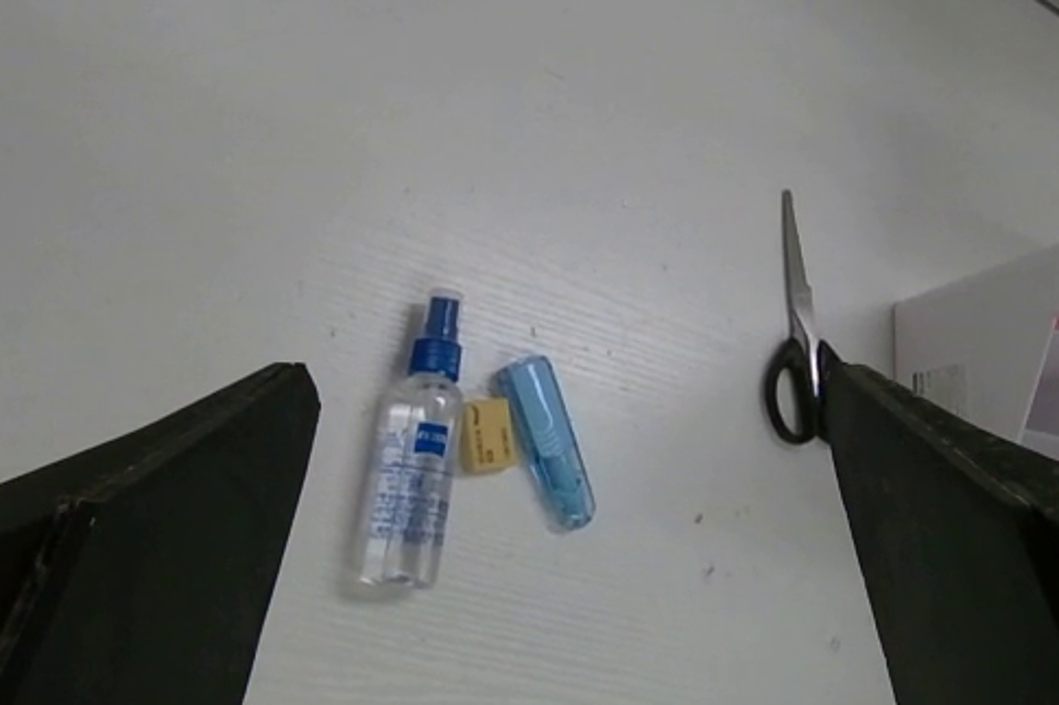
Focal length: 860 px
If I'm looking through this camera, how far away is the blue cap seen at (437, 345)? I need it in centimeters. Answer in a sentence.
It's 38.1 cm away.
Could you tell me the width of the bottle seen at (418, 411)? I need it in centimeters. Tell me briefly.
About 3.5 cm across.
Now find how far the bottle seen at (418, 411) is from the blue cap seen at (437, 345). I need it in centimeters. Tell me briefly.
approx 3.1 cm
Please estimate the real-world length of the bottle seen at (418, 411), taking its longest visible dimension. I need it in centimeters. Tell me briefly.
around 12.8 cm
